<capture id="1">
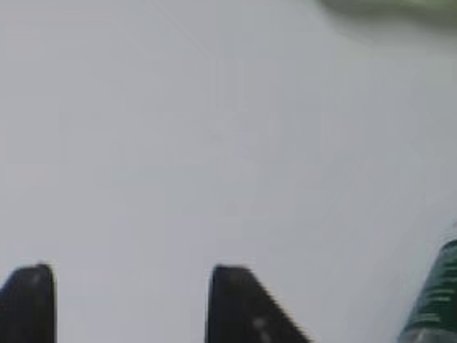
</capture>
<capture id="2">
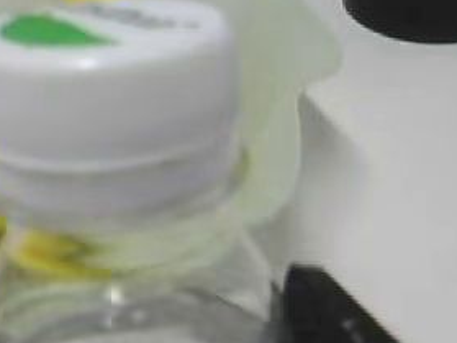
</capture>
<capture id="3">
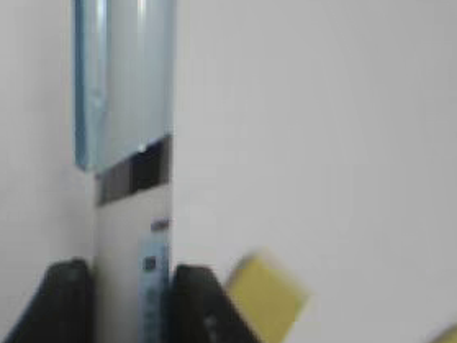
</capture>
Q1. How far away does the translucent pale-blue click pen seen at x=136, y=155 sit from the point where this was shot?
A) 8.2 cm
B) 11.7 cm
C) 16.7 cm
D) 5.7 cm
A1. B) 11.7 cm

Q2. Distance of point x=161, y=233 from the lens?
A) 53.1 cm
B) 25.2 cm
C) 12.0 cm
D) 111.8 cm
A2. C) 12.0 cm

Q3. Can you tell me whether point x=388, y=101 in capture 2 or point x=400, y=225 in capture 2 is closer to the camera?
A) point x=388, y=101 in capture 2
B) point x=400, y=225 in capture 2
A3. B) point x=400, y=225 in capture 2

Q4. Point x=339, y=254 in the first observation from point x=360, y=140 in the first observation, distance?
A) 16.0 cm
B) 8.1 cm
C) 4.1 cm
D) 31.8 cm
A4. B) 8.1 cm

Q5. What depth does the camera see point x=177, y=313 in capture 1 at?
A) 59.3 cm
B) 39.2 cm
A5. B) 39.2 cm

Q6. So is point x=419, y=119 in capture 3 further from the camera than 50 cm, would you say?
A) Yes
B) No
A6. B) No

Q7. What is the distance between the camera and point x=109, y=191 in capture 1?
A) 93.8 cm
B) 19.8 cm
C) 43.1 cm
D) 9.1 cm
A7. C) 43.1 cm

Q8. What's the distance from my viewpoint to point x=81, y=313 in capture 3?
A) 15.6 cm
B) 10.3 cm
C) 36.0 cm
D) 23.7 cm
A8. B) 10.3 cm

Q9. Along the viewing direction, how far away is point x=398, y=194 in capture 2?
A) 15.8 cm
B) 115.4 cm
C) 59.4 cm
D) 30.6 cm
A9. D) 30.6 cm

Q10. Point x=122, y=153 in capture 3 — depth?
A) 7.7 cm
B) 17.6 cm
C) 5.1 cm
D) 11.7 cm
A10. D) 11.7 cm

